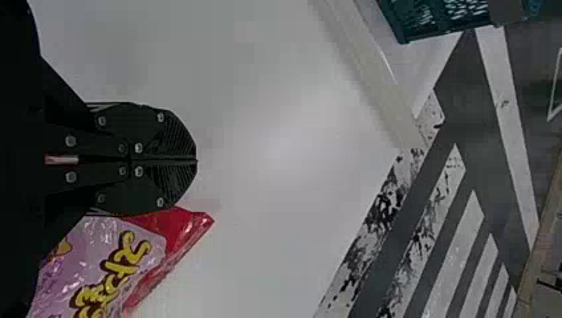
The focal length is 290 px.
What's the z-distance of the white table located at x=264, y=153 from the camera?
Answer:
Approximately 30.9 cm.
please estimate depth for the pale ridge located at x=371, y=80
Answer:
Approximately 39.0 cm.
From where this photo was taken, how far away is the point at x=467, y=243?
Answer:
Approximately 288.5 cm.
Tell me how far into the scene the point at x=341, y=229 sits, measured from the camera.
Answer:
Approximately 40.8 cm.
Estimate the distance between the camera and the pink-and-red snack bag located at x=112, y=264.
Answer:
Approximately 18.5 cm.
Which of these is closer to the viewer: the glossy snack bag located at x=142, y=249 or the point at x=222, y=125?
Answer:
The glossy snack bag located at x=142, y=249.
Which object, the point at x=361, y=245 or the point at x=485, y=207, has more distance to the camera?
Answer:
The point at x=485, y=207.
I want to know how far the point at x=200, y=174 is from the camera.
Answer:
Approximately 26.7 cm.
